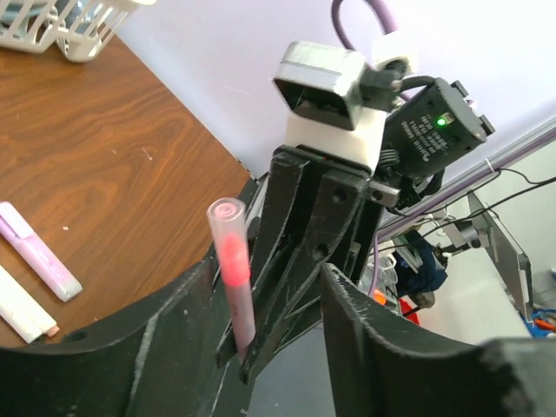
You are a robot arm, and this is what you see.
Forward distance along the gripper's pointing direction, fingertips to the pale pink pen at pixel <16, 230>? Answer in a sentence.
Measured along the approach axis, the fingertips are short of the pale pink pen at pixel <16, 230> by 0.124 m.
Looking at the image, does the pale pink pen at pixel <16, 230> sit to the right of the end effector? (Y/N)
N.
